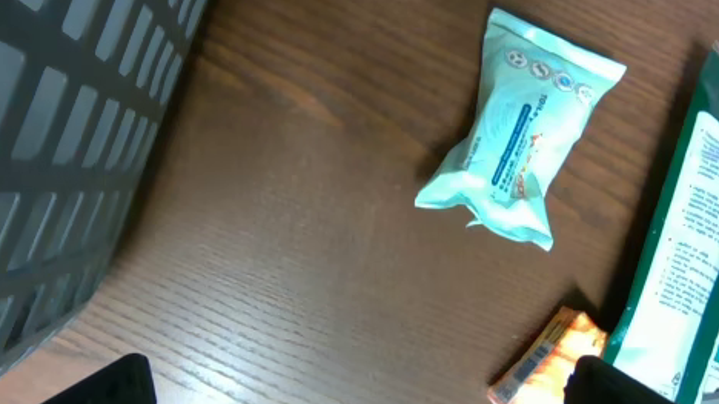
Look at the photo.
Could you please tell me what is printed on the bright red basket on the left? The basket on the left is grey, not red, and no print is visible on it.
How far from the camera would you say pixel (495, 129) is? approx. 27.4 centimeters
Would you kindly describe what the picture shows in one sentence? A wooden surface seen from above holds a light teal packet, a grey slatted basket, a green and white box and a small orange package, with dark gripper tips at the bottom edge.
Camera-to-pixel (487, 114) range? approx. 27.5 centimeters
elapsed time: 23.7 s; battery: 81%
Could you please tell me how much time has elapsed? 23.7 seconds
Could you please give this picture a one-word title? Tabletop
The teal packet located at (521, 129) is how far from the camera? approx. 27.6 centimeters
